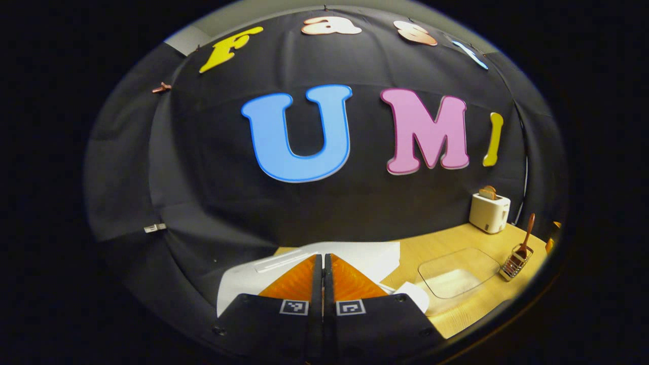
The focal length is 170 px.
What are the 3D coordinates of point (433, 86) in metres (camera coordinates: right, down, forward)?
(0.381, -0.392, 0.364)

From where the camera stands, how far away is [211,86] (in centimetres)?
40.0

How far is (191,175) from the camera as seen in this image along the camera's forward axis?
0.47m

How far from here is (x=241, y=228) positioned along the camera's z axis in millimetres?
537

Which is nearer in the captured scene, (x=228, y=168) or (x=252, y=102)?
(x=252, y=102)

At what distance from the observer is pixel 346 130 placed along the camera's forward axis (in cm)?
44.4

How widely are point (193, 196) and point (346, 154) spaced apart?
59.7cm

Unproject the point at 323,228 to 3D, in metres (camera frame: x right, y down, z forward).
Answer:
(-0.002, 0.171, 0.552)

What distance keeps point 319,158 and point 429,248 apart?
1.875 ft

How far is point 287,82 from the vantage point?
0.41 metres

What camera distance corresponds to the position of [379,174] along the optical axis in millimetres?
483

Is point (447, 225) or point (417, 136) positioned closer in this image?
point (417, 136)

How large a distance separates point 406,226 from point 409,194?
157mm

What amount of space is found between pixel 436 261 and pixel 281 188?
0.62 metres

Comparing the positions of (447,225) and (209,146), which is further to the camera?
(447,225)

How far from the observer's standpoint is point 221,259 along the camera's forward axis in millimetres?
523

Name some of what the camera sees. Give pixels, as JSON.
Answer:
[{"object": "raised white lid", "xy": [365, 256]}, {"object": "clear container", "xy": [456, 271]}]

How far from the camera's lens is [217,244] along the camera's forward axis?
51.9 centimetres
